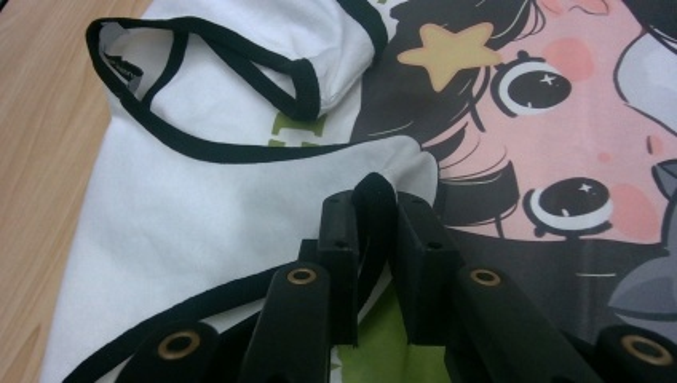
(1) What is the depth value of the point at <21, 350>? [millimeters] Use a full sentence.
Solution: Along the camera's viewing axis, the point at <21, 350> is 148 millimeters out.
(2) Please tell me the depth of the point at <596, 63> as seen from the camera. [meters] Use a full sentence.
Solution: Relative to the camera, the point at <596, 63> sits at a depth of 0.123 meters.
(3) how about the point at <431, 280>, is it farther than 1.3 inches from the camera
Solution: Yep
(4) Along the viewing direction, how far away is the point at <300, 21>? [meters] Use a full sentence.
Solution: The estimated depth of the point at <300, 21> from the camera is 0.165 meters.
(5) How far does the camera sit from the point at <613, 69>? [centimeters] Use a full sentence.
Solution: Along the camera's viewing axis, the point at <613, 69> is 12.0 centimeters out.
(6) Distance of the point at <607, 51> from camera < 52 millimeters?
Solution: Nope
